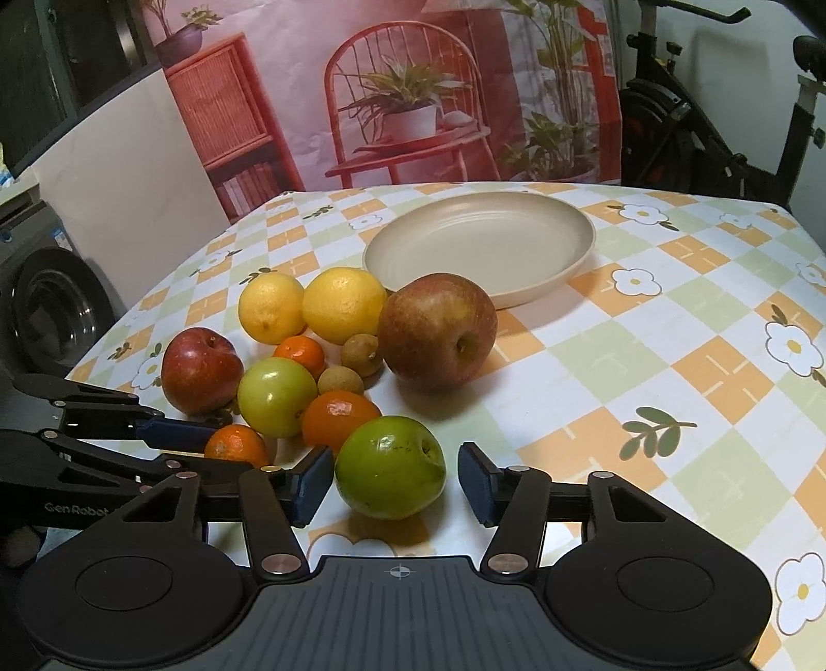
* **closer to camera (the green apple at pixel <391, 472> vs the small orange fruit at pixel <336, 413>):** green apple
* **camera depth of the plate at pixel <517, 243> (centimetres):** 32.2
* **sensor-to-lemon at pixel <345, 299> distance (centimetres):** 24.9
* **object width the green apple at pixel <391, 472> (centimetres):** 4.2
